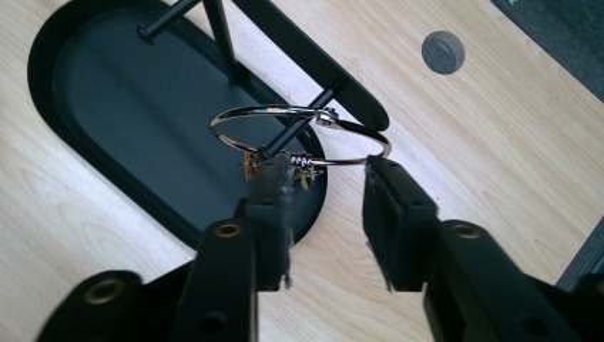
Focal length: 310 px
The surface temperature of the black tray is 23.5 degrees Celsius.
### Judging by depth only, is the spot at pixel <242, 261> nearer to the viewer than the spot at pixel <552, 232>? Write 1 for yes and 0 for no.
1

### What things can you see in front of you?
I can see a metal ring with small colourful pieces on it, a black stand with pegs and an oval tray base, a light wooden surface with a round hole or disc, and my black gripper fingers.

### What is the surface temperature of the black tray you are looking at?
The surface temperature of the black tray is 23.5 degrees Celsius.

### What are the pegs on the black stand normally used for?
They are normally used for hanging things on.

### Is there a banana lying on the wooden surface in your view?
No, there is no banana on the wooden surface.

### Tell me which of the spot at pixel <452, 194> and the black rack peg at <295, 131> is more distant from the lens.
Probably the spot at pixel <452, 194>.

